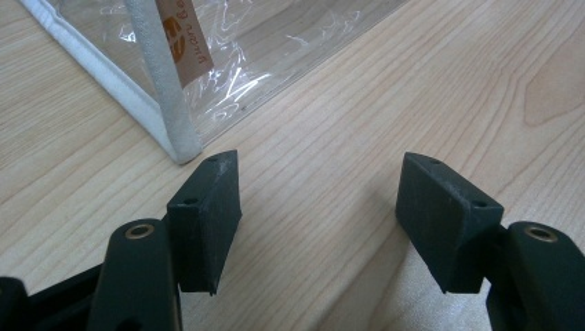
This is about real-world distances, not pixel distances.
how far between pixel (160, 25) and pixel (156, 44)
5 mm
Depth to pixel (160, 25), please.
[A] 79 mm [B] 36 mm [C] 17 mm [D] 172 mm
A
Distance of pixel (366, 94) relative to pixel (342, 42)?
[A] 24 mm [B] 35 mm
B
closest to cam between pixel (156, 44) and pixel (366, 94)?
[A] pixel (366, 94) [B] pixel (156, 44)
B
Could you estimate how far pixel (185, 299) is from the camera?
[A] 50 mm [B] 93 mm [C] 171 mm
B
Distance of pixel (342, 42) from the lens?
[A] 150 mm [B] 237 mm [C] 375 mm [D] 593 mm
A
